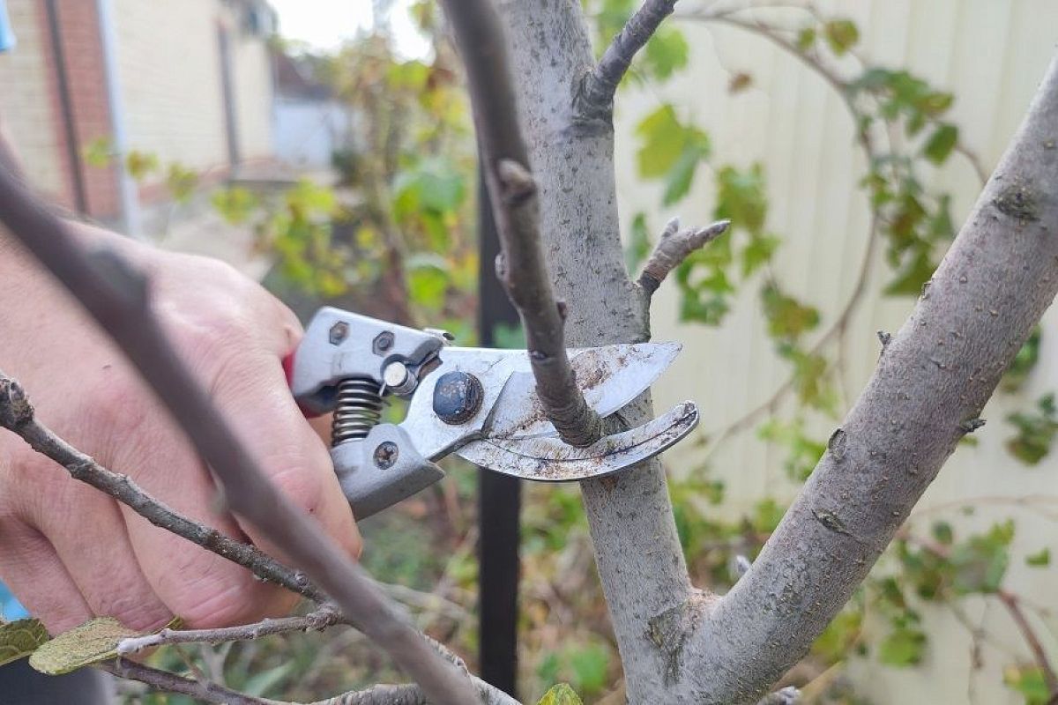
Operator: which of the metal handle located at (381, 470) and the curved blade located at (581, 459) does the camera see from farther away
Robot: The metal handle.
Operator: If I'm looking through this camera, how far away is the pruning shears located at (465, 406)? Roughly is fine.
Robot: 35 centimetres.
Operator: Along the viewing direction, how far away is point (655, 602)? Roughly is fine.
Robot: 31 centimetres.
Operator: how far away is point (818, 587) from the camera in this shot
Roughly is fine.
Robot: 28 centimetres.
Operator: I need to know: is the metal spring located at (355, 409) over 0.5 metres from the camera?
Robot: Nope.
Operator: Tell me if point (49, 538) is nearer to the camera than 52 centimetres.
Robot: Yep.
